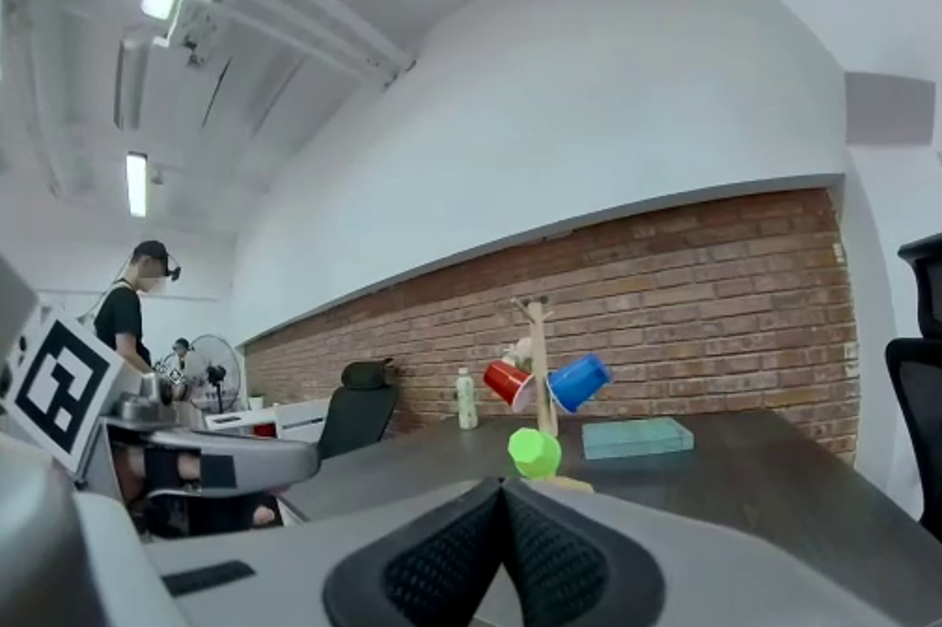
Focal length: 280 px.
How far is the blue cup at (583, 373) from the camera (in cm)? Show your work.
Real size ≈ 8.5 cm
Opposite edges: (556, 398), (599, 360)
Size in the image = √((599 − 556)² + (398 − 360)²) = 57 px
Depth = focal length × real size / size in the image = 280 × 8.5 / 57 = 41.8 cm
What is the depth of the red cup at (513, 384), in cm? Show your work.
Real size ≈ 8.5 cm
Opposite edges: (491, 362), (527, 398)
Size in the image = √((527 − 491)² + (398 − 362)²) = 51 px
Depth = focal length × real size / size in the image = 280 × 8.5 / 51 = 46.7 cm
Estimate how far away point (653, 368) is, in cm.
84.8
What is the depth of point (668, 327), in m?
0.826
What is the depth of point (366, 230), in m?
1.398
